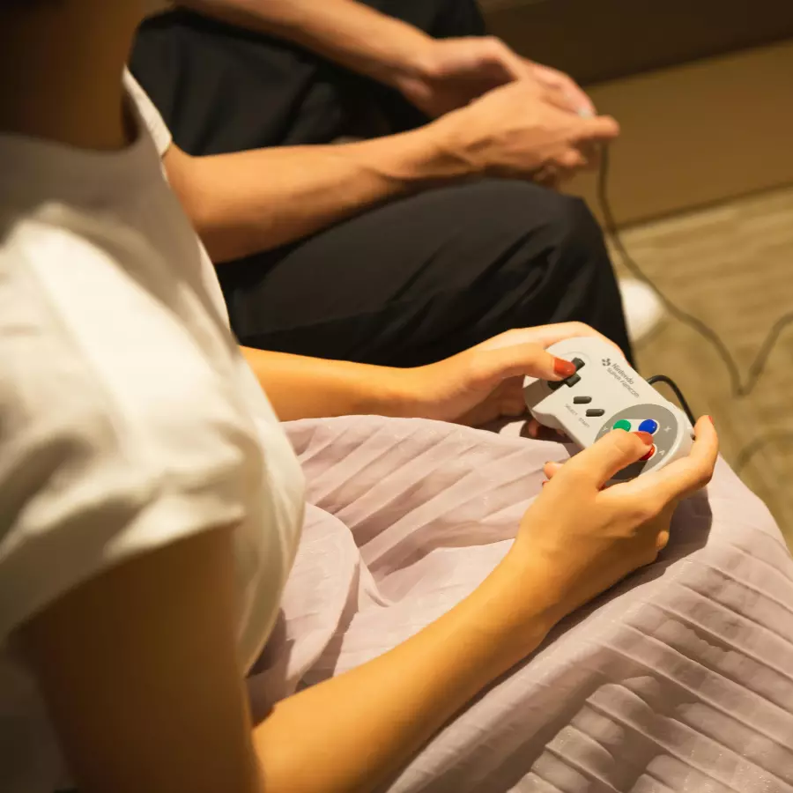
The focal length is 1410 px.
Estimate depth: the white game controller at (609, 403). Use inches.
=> ~39 inches
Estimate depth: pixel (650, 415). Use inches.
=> ~39 inches
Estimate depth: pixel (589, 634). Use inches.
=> ~35 inches
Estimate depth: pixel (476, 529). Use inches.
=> ~38 inches
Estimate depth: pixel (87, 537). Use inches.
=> ~26 inches
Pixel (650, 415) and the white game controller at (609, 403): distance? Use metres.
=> ~0.03 metres
